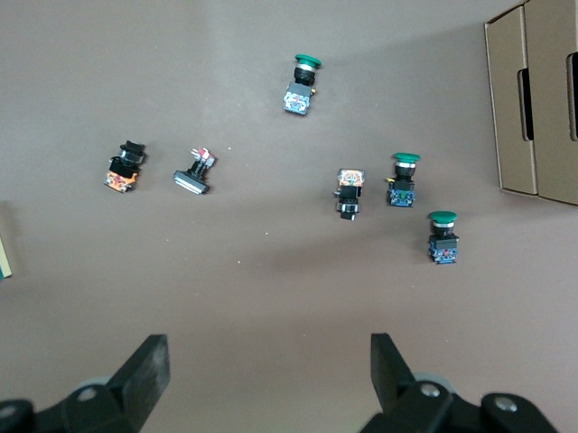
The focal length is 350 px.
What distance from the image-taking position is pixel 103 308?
0.60m

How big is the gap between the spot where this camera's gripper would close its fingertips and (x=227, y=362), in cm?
50.7

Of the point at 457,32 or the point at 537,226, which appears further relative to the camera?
the point at 537,226

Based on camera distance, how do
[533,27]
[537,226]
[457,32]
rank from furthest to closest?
[537,226], [457,32], [533,27]

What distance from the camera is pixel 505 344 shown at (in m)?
0.60

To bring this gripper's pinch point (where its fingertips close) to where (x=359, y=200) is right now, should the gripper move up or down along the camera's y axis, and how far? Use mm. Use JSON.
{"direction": "up", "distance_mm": 87}

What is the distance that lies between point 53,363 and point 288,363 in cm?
42.7

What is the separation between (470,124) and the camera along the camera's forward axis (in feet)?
1.71

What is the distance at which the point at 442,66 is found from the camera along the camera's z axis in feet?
1.66

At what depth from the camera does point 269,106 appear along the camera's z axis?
526mm

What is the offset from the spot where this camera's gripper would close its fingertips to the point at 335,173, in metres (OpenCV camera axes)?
(0.079, -0.128, 0.380)

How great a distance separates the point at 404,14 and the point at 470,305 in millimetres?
468

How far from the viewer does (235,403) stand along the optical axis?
2.090 feet

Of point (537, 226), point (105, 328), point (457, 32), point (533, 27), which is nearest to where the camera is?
point (533, 27)

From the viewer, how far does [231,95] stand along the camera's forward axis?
0.52 m

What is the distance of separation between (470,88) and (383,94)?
129 millimetres

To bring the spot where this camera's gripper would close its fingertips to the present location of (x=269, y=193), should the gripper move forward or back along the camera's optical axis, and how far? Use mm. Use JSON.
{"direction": "forward", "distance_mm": 389}

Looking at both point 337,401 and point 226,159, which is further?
point 337,401

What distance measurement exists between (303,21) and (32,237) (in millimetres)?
556

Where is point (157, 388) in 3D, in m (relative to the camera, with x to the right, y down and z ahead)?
(-0.054, 0.069, 0.140)

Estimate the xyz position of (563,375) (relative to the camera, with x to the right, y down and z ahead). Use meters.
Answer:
(0.475, 0.276, 0.606)

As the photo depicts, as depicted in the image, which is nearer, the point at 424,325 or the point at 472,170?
the point at 472,170

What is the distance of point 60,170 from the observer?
1.816 feet

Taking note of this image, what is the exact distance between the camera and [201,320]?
603 millimetres

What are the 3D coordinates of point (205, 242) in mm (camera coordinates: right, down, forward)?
(-141, 40, 573)

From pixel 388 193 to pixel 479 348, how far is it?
0.32 m

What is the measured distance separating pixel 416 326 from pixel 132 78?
0.60m
